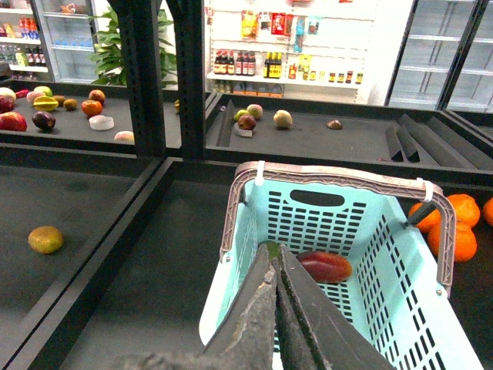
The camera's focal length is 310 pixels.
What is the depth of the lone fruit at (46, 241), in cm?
71.6
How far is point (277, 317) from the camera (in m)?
0.080
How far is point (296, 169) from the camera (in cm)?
40.8
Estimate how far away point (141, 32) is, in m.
0.815
